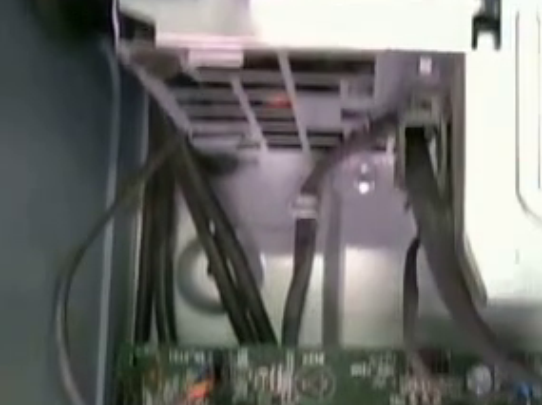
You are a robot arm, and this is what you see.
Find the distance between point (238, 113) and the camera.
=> about 213 millimetres
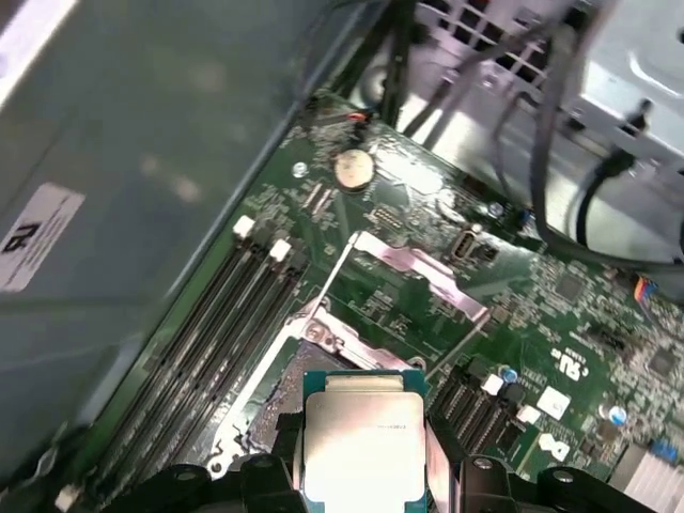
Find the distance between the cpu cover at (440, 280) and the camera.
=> about 212 millimetres
